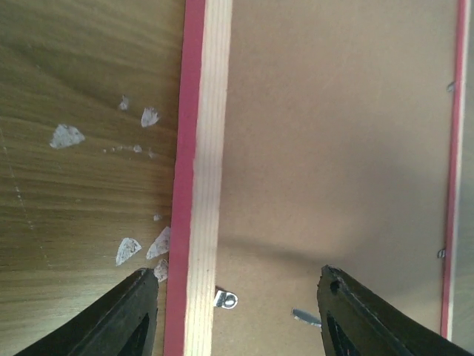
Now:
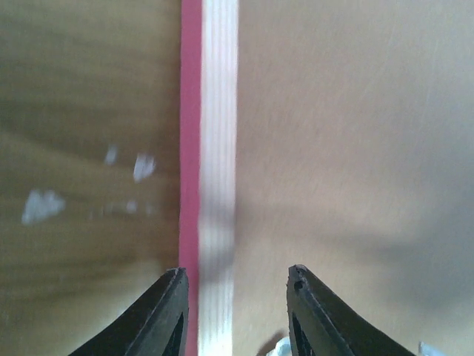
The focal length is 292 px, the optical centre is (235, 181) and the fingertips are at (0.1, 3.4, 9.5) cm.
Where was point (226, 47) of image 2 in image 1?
[222, 28]
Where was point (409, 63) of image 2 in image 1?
[363, 65]
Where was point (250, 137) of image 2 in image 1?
[236, 103]
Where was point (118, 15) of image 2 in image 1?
out of view
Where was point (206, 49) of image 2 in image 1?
[206, 28]
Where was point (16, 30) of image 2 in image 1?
out of view
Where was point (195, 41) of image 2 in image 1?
[198, 21]
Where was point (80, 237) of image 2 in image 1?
[94, 168]
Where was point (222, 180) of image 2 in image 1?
[214, 133]
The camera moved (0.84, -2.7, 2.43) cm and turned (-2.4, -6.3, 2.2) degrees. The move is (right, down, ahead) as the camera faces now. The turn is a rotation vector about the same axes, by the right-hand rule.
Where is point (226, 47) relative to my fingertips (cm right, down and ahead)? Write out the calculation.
Same point in image 1: (222, 28)
Lens distortion: small
With the camera's turn undone = (222, 28) rotated by (2.4, 6.3, -2.2) degrees = (248, 12)
Parallax in y = 12 − 47 = -35 px
Pixels from centre = 12 − 181 = -169 px
Depth = (focal length × move down − pixels from centre × move ahead) / parallax = (292 × (-2.7) − (-169) × 2.43) / (-35) = (-788.4 − (-410.67)) / (-35) = -377.73 / (-35) = 10.8 cm
Right of the camera = (x − centre x) × depth / focal length = (226 − 235) × 10.8 / 292 = -0.3 cm
Down from the camera = (y − centre y) × depth / focal length = (47 − 181) × 10.8 / 292 = -5.0 cm
Offset = (right, down, depth) − fingertips = (-0.3, -5.0, 10.8) − (0.1, 3.4, 9.5) = (-0.4, -8.4, 1.3) cm
Between the fingers? no
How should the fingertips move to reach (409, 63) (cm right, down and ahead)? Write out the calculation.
Same point in image 1: (363, 65)
Lens distortion: small
With the camera's turn undone = (363, 65) rotated by (2.4, 6.3, -2.2) degrees = (401, 38)
Parallax in y = 38 − 63 = -25 px
Pixels from centre = 38 − 181 = -143 px
Depth = (focal length × move down − pixels from centre × move ahead) / parallax = (292 × (-2.7) − (-143) × 2.43) / (-25) = (-788.4 − (-347.49)) / (-25) = -440.91 / (-25) = 17.6 cm
Right of the camera ≈ 10.7 cm
Down from the camera ≈ -7.2 cm
Offset = (right, down, depth) − fingertips = (10.7, -7.2, 17.6) − (0.1, 3.4, 9.5) = (10.6, -10.6, 8.1) cm
Between the fingers? no
